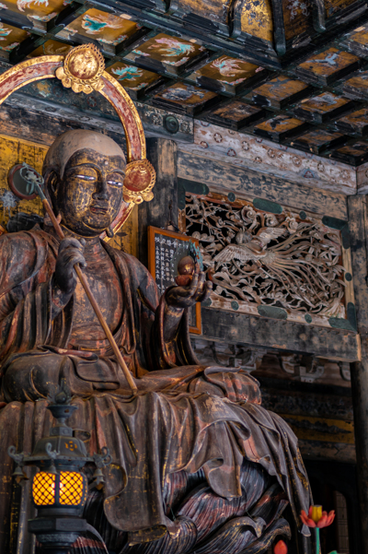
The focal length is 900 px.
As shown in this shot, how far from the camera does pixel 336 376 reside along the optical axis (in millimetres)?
9648

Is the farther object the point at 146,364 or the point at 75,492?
the point at 146,364

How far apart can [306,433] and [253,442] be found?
5.12m

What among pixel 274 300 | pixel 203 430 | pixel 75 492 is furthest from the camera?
pixel 274 300

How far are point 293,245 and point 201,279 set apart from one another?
1.97 m

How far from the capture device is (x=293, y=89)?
21.1 feet

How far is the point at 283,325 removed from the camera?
6.67 m

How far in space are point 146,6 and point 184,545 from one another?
311 centimetres

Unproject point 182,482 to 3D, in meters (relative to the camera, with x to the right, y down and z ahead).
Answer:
(-0.01, 0.98, 4.31)

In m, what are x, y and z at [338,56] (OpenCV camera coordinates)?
(1.02, -1.46, 6.00)

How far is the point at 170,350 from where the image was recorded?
17.5ft

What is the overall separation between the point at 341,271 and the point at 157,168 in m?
1.75

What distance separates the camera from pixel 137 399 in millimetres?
4386

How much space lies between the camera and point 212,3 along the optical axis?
5.73 meters

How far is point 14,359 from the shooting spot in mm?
4690

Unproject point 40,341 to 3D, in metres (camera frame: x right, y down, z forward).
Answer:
(-0.79, 0.35, 4.94)

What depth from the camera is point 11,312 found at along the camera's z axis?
16.4ft

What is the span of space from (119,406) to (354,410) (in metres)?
3.16

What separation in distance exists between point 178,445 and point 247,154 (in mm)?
3214

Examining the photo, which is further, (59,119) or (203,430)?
(59,119)

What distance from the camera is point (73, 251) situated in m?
4.81

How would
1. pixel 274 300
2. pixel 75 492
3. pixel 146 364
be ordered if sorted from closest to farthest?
pixel 75 492
pixel 146 364
pixel 274 300

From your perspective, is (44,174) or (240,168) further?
(240,168)
